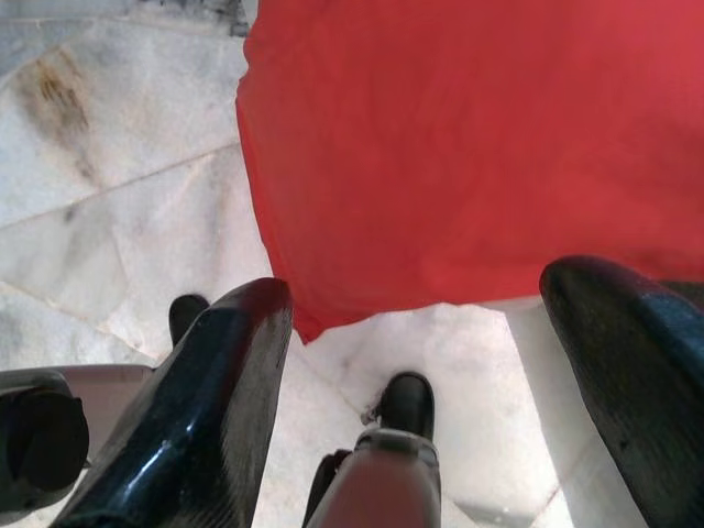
Operator: Camera-to-pixel column 639, row 42 range?
Robot: 16.8cm, roughly.
Operator: Estimate how far from the lens pixel column 595, row 283 is.
Robot: Roughly 8.1cm from the viewpoint.
Operator: How far is pixel column 86, row 111 from where the picture was taken?
Robot: It's roughly 70.4cm from the lens.
Operator: Of the two, pixel column 139, row 238 and pixel column 664, row 207, which one is farther back?
Robot: pixel column 139, row 238
